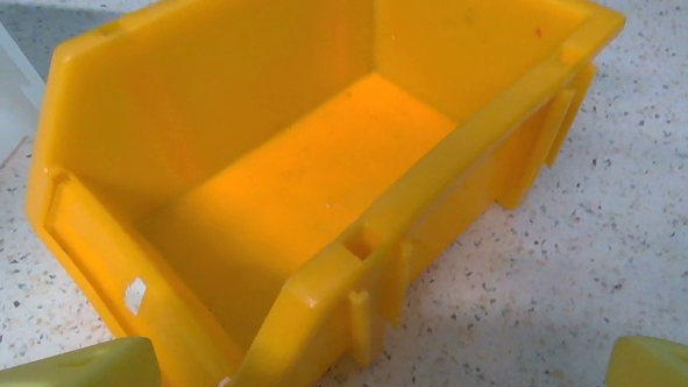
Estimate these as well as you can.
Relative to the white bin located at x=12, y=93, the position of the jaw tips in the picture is lower.
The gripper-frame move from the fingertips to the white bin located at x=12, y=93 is 6 inches to the left, 1 inch up and 5 inches forward.
